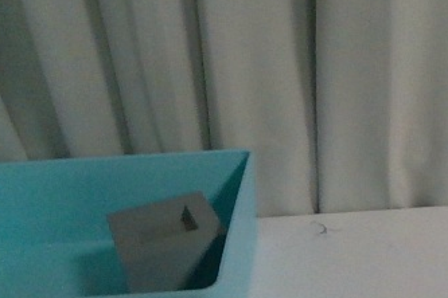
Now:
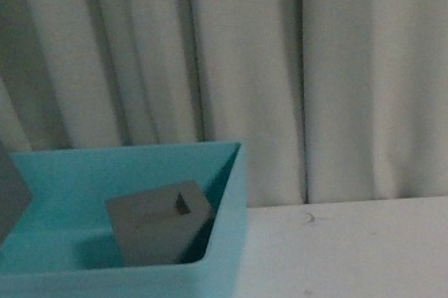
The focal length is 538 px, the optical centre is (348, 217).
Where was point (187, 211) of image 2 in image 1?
[195, 226]
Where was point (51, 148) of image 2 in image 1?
[47, 154]
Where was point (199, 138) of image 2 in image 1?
[205, 144]
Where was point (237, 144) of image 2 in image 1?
[246, 152]
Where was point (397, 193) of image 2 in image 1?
[413, 202]
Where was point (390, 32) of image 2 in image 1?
[409, 34]
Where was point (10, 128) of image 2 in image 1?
[3, 136]
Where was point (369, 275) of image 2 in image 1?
[387, 292]
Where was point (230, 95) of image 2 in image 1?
[238, 101]
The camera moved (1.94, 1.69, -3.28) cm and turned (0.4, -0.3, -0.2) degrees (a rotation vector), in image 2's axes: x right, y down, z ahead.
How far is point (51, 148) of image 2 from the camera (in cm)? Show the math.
Same point in image 1: (47, 154)
Lens distortion: small
Corrected for the turn = (47, 154) rotated by (-0.4, 0.3, 0.2) degrees = (51, 157)
Disparity in y = 157 − 148 = 9 px, too small to triangulate
Depth by eye ≈ 62.0 cm
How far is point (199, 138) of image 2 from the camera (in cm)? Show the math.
Same point in image 1: (205, 144)
Lens distortion: small
Corrected for the turn = (205, 144) rotated by (-0.4, 0.3, 0.2) degrees = (208, 147)
Disparity in x = 208 − 199 = 9 px, too small to triangulate
Depth by eye ≈ 62.1 cm
